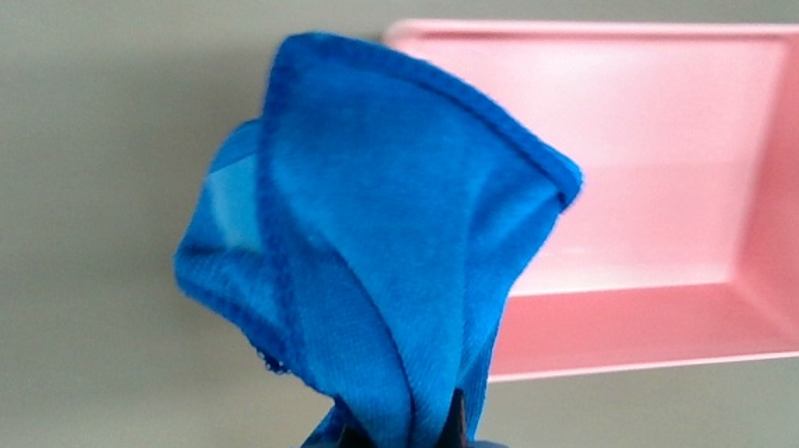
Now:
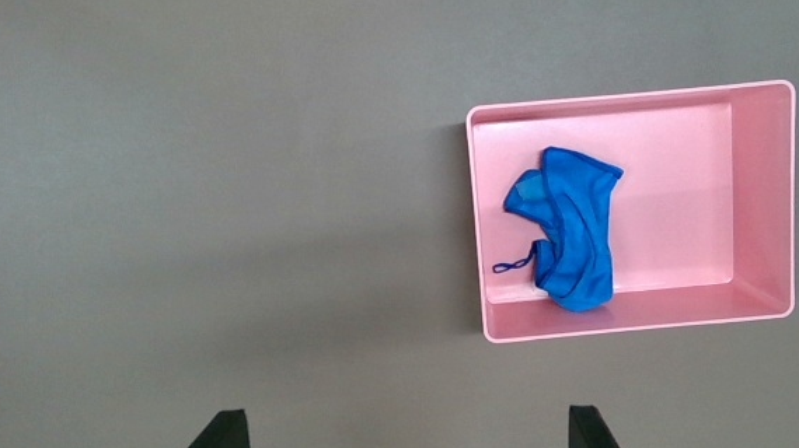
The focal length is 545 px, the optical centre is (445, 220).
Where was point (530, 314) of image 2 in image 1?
hidden
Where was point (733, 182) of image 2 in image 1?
[762, 162]
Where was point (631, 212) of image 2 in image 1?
[620, 193]
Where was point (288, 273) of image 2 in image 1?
[98, 258]
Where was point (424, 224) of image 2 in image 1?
hidden
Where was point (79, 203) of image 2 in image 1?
out of view
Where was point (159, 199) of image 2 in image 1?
out of view
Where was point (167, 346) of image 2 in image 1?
out of view
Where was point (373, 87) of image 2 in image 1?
out of view
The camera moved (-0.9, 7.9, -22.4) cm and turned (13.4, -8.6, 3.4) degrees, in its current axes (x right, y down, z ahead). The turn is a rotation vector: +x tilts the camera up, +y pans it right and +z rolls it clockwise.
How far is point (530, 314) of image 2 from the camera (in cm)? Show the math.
In image 1: hidden, so can't triangulate
Depth ≈ 61.8 cm
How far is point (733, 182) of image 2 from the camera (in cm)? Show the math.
In image 1: (762, 162)
Lens distortion: small
Corrected for the turn = (762, 162) rotated by (-13.4, 8.6, -3.4) degrees = (882, 267)
Shift in x = 882 - 733 = 149 px
Pixels from centre = 882 - 445 = 437 px
Depth = (focal length · move right - pixels from centre · move ahead) / shift = (545 · (-0.9) - 437 · (-22.4)) / 149 = (-490.5 - (-9788.8)) / 149 = 9298.3 / 149 = 62.4 cm
